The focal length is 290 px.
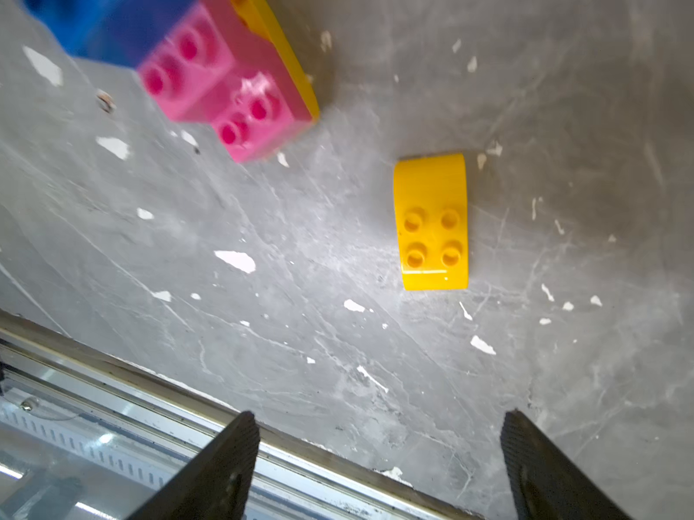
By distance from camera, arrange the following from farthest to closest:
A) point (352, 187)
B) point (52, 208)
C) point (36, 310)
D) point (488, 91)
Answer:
point (36, 310), point (52, 208), point (352, 187), point (488, 91)

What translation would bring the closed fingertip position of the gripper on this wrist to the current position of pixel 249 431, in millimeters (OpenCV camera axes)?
(-40, 0, 1)

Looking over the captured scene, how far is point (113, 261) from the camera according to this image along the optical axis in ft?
0.72

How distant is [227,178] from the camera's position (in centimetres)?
17.3

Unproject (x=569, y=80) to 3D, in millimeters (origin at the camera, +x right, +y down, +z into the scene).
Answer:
(93, -70, 114)

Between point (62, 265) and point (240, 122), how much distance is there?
0.21 metres

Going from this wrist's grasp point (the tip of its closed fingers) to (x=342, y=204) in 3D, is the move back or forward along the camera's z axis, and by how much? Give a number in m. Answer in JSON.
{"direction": "forward", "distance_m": 0.066}

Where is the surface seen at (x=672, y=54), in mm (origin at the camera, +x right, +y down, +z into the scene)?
(126, -74, 102)

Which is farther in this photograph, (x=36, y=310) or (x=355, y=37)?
(x=36, y=310)

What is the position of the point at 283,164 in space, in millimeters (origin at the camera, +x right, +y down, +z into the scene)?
(-33, -48, 161)

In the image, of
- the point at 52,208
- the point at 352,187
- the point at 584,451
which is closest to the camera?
the point at 352,187

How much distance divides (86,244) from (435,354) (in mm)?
246

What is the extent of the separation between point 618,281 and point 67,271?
0.35 m

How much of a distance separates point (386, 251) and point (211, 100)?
3.97 inches

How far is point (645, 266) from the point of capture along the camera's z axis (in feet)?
0.42

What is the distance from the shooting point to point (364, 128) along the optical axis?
0.470 feet

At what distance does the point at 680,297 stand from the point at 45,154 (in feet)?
1.20

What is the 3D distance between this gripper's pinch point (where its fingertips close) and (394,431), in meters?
0.14

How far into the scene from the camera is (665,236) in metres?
0.12

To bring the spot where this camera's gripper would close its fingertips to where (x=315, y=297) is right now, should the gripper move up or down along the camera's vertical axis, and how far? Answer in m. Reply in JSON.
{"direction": "up", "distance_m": 0.029}

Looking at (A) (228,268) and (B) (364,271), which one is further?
(A) (228,268)

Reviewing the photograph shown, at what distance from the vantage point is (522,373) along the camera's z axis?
16.7 centimetres

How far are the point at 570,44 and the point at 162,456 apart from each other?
16.00 inches

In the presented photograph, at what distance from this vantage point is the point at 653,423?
0.16 meters

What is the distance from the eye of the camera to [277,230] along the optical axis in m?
0.18

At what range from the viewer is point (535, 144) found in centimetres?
12.5

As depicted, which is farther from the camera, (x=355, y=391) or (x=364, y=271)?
(x=355, y=391)
